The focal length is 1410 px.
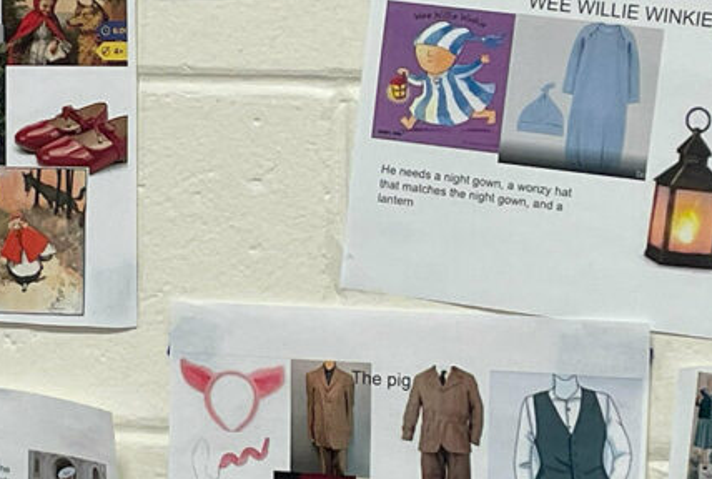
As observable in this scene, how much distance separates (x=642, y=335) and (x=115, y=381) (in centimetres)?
34

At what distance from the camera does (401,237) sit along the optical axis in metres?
0.89

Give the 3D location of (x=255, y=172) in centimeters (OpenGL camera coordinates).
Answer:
(-6, 4, -90)

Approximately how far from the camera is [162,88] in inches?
35.4

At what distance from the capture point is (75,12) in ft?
2.94

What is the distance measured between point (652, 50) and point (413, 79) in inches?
5.7

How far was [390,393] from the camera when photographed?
89cm

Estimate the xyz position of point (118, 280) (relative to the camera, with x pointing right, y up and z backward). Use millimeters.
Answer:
(-152, -26, -900)

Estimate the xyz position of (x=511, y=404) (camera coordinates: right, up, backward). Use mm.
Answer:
(98, -104, -888)

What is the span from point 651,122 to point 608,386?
0.54ft

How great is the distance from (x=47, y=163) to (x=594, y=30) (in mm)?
350

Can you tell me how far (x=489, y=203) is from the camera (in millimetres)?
881

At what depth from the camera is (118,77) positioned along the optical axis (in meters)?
0.90

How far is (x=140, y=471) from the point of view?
91 cm

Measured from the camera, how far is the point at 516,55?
0.88 meters

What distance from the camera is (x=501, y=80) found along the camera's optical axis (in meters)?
0.88

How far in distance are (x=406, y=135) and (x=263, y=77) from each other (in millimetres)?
98

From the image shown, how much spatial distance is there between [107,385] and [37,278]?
82 mm
